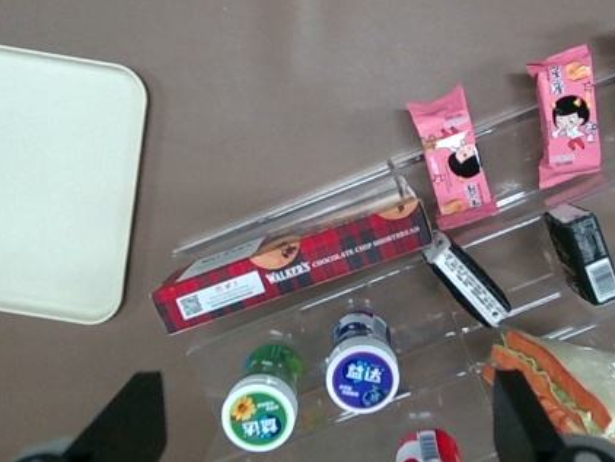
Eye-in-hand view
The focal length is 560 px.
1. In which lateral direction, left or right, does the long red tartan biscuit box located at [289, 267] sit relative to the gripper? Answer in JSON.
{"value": "left"}
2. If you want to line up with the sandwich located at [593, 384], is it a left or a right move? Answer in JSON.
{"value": "right"}
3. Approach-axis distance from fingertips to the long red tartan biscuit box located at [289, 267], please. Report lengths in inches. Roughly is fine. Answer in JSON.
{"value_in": 12}
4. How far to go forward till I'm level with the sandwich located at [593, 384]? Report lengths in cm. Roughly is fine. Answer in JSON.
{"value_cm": 20}
